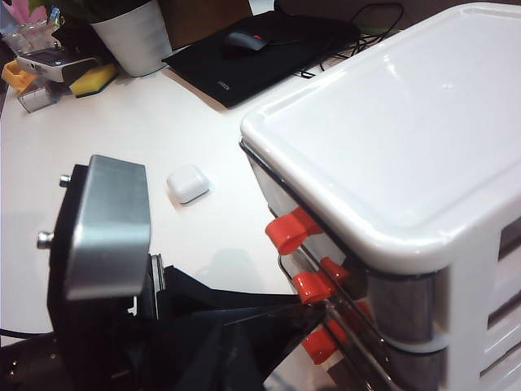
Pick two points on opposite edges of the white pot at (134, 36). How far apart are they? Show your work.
Real span ≈ 13.1 cm
Edges: (112, 52), (165, 31)
Span in pixels = √((165 − 112)² + (52 − 31)²) = 57 px
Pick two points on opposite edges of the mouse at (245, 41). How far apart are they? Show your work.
Real span ≈ 4.4 cm
Edges: (245, 32), (245, 54)
Span in pixels = 54 − 32 = 22 px
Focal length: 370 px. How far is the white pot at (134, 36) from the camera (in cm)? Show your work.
Distance = focal length × real span / span in pixels = 370 × 13.1 / 57 = 85.0 cm
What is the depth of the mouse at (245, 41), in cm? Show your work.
Distance = focal length × real span / span in pixels = 370 × 4.4 / 22 = 74.0 cm
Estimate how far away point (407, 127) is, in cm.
15.2
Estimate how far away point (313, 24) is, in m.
0.72
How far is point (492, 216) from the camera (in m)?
0.11
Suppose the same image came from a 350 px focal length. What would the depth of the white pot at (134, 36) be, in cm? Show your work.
Distance = focal length × real span / span in pixels = 350 × 13.1 / 57 = 80.4 cm
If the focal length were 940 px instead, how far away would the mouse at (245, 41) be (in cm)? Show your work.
Distance = focal length × real span / span in pixels = 940 × 4.4 / 22 = 188.0 cm
